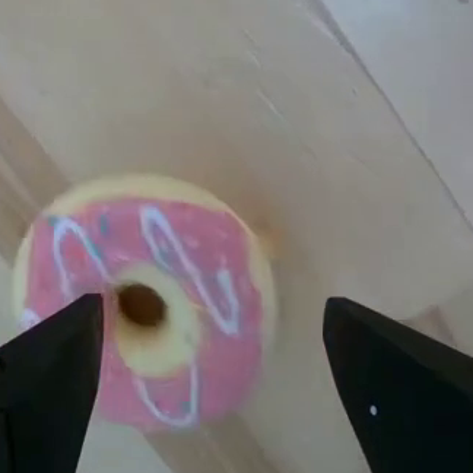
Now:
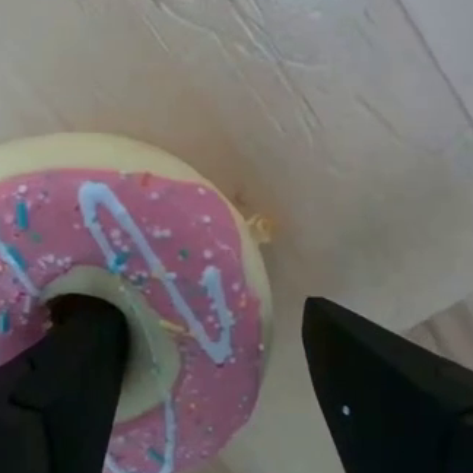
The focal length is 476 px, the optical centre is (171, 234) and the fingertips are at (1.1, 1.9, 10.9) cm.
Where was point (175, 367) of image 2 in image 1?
[198, 336]
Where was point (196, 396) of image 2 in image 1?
[213, 358]
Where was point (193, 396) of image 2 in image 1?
[211, 358]
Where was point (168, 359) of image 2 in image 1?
[193, 330]
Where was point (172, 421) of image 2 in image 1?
[196, 377]
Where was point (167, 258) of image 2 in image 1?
[196, 260]
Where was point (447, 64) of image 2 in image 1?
[410, 123]
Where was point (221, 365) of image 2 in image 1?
[230, 336]
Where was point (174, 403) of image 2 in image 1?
[197, 363]
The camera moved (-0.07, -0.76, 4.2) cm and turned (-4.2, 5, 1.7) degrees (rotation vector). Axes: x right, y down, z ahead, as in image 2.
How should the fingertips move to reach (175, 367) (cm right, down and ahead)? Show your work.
Match in image 1: (198, 336)
Lens distortion: small
Without the rotation = (198, 336) rotated by (4.2, -5, -1.7) degrees = (159, 300)
Disparity in y = 300 - 367 = -67 px
Pixels from centre = 300 - 234 = 66 px
Depth = (focal length × move down - pixels from centre × move ahead) / disparity = (476 × (-0.76) - 66 × 4.2) / (-67) = (-361.76 - 277.2) / (-67) = -638.96 / (-67) = 9.5 cm
Right of the camera = (x - centre x) × depth / focal length = (175 - 171) × 9.5 / 476 = 0.1 cm
Down from the camera = (y - centre y) × depth / focal length = (367 - 234) × 9.5 / 476 = 2.7 cm
Offset = (right, down, depth) - fingertips = (0.1, 2.7, 9.5) - (1.1, 1.9, 10.9) = (-1.0, 0.8, -1.4) cm
Between the fingers? yes
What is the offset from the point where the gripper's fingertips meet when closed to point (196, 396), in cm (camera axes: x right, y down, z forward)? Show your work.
Match in image 1: (213, 358)
Lens distortion: small
Without the rotation = (213, 358) rotated by (4.2, -5, -1.7) degrees = (174, 320)
Disparity in y = 320 - 396 = -76 px
Pixels from centre = 320 - 234 = 86 px
Depth = (focal length × move down - pixels from centre × move ahead) / disparity = (476 × (-0.76) - 86 × 4.2) / (-76) = (-361.76 - 361.2) / (-76) = -722.96 / (-76) = 9.5 cm
Right of the camera = (x - centre x) × depth / focal length = (196 - 171) × 9.5 / 476 = 0.5 cm
Down from the camera = (y - centre y) × depth / focal length = (396 - 234) × 9.5 / 476 = 3.2 cm
Offset = (right, down, depth) - fingertips = (0.5, 3.2, 9.5) - (1.1, 1.9, 10.9) = (-0.6, 1.3, -1.4) cm
Between the fingers? yes
